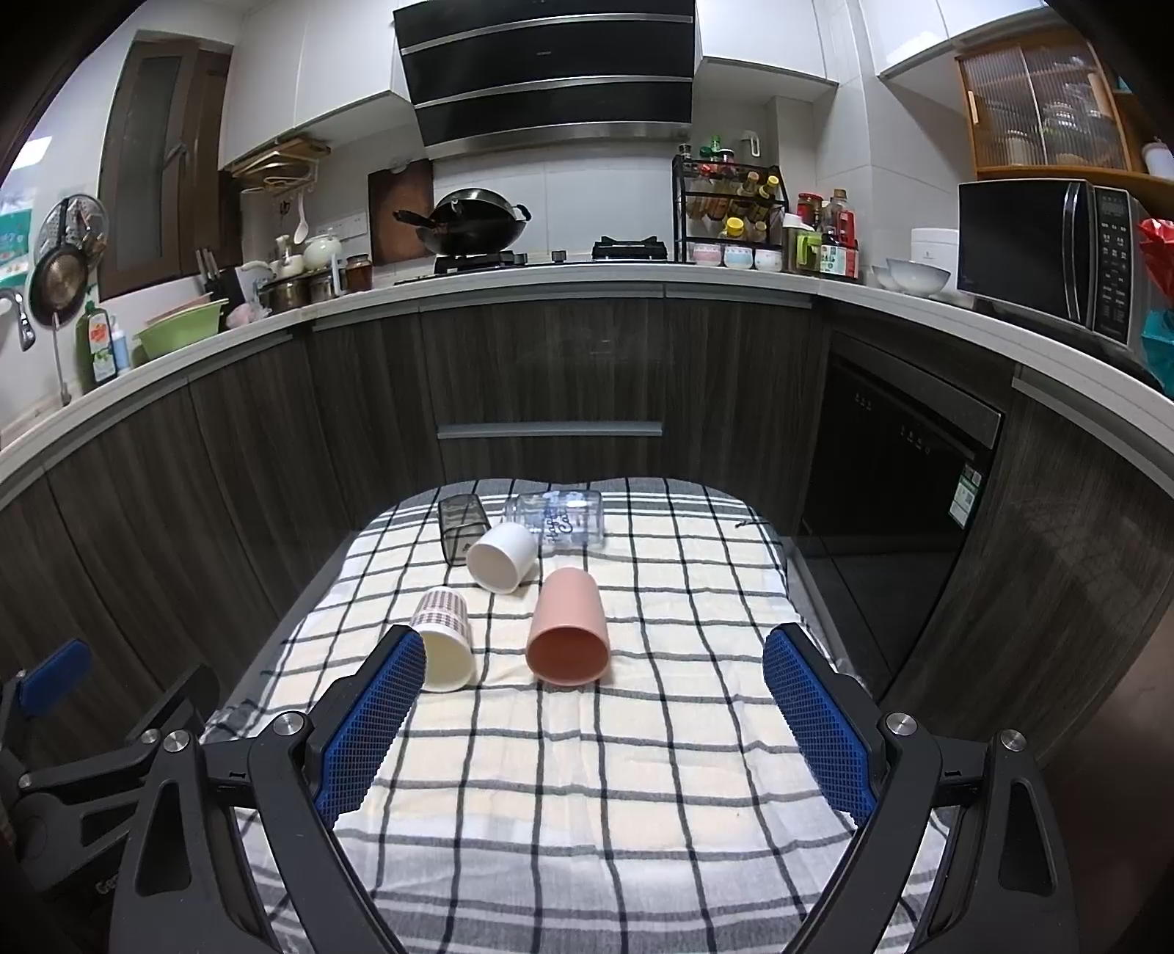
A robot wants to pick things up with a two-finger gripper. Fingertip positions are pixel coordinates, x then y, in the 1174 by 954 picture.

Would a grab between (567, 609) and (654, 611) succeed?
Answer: No

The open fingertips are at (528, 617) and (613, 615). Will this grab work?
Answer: Yes

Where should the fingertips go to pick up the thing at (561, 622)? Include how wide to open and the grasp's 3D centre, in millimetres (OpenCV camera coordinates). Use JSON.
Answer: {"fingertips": [[528, 616], [616, 618]], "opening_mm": 84, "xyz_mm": [-21, 107, 416]}

